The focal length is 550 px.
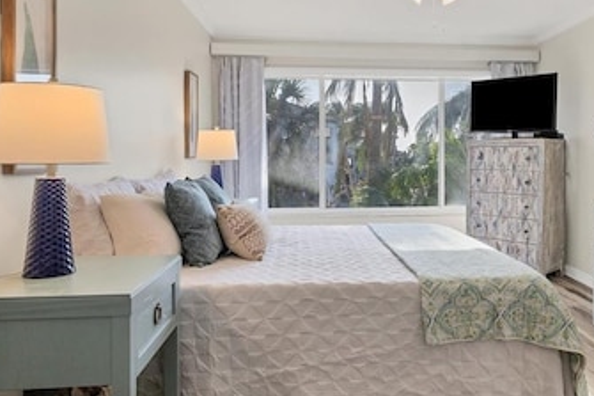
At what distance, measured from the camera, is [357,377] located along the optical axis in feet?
7.86

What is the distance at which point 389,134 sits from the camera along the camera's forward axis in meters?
6.30

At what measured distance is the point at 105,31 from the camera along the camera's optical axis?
9.43ft

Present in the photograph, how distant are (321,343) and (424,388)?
1.63ft

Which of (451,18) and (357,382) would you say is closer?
(357,382)

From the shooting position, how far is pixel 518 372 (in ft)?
7.72

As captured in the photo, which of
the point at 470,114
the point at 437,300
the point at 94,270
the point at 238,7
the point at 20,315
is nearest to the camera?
the point at 20,315

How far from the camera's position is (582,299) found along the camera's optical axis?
4.37m

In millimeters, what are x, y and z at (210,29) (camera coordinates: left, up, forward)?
(863, 1734, 5704)

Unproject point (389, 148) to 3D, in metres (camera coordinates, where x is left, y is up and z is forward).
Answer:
(-1.10, 0.58, 6.31)

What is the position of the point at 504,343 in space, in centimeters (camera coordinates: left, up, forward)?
(-92, -64, 234)

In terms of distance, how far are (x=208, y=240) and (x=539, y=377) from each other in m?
1.66

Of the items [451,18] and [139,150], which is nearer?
[139,150]

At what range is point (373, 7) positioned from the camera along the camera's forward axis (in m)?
4.59

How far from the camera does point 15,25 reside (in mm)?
1972

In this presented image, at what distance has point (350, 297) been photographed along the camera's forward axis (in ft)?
7.78

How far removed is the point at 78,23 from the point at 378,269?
175cm

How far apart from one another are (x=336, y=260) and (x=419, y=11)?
2.82 m

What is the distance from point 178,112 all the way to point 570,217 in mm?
3791

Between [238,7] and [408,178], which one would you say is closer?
[238,7]

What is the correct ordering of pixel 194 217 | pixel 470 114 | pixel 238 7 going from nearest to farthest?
pixel 194 217
pixel 238 7
pixel 470 114

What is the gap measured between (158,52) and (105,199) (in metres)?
1.71

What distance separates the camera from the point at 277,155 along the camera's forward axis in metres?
6.38
